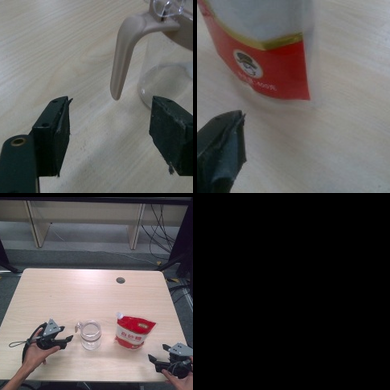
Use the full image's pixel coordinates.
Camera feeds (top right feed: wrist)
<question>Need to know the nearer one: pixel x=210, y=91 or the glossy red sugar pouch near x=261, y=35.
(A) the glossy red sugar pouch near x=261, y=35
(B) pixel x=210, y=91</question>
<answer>A</answer>
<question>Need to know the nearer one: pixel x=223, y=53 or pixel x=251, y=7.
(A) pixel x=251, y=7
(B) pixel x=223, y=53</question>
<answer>A</answer>
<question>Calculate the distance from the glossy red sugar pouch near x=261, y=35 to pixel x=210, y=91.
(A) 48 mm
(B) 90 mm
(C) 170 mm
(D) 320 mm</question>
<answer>B</answer>
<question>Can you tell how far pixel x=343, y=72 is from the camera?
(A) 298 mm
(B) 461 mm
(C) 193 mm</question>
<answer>C</answer>
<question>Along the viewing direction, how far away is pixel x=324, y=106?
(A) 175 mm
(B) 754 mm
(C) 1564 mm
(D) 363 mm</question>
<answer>A</answer>
